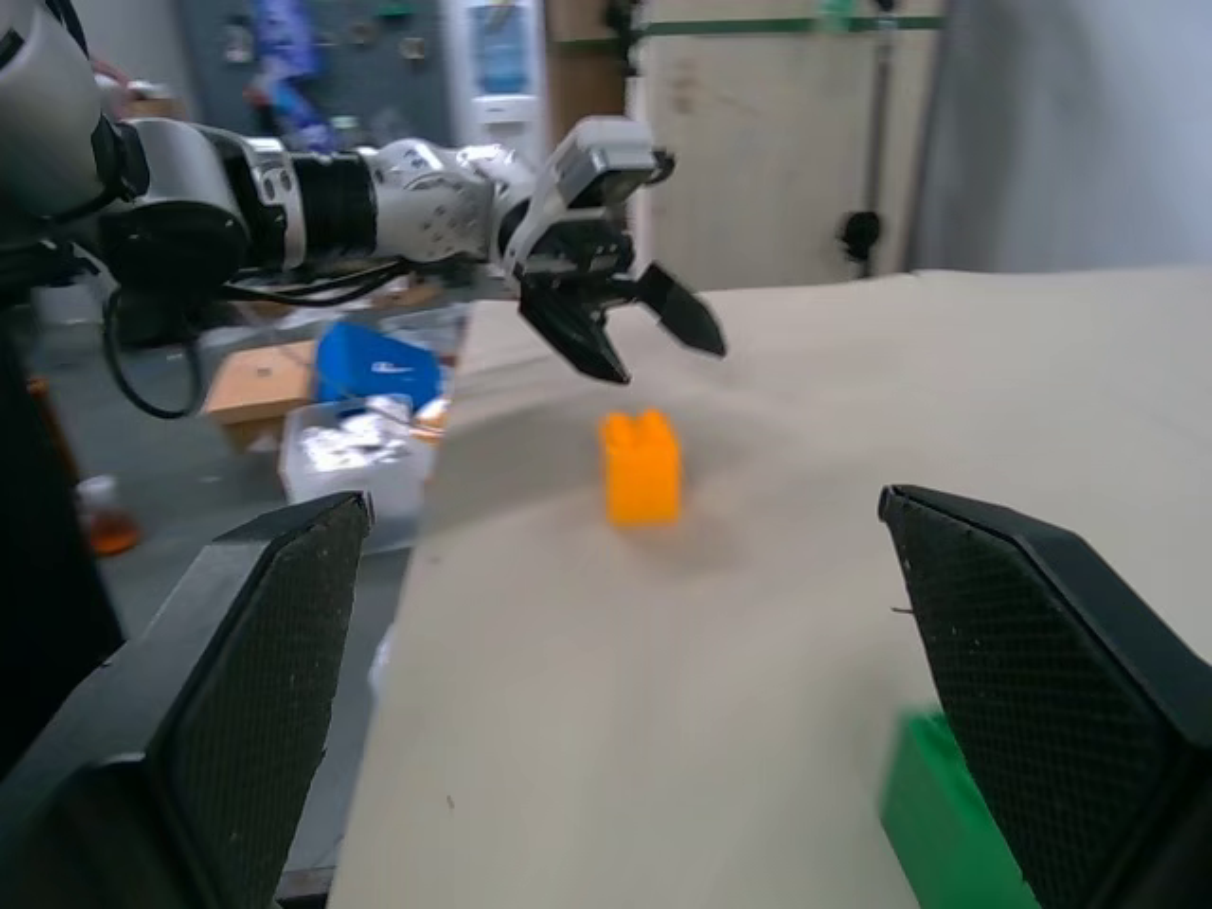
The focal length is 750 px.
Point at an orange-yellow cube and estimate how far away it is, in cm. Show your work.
Location: (641, 459)
Opposite edges: (638, 419), (645, 523)
Apparent span = sqrt((645 - 638)^2 + (523 - 419)^2) = 104 px
Real span ≈ 4.6 cm
Depth = focal length * real span / apparent span = 750 * 4.6 / 104 = 33.2 cm
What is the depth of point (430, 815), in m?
0.206
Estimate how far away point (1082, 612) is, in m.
0.065
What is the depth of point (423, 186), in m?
0.406
